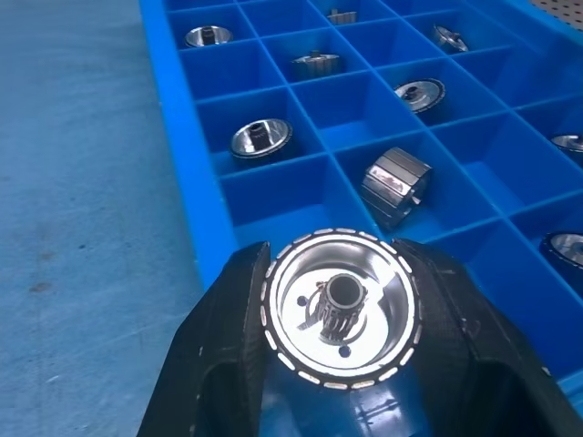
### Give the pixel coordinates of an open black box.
I'd need a view that shows the open black box, and this one doesn't.

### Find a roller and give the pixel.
(x=342, y=309)

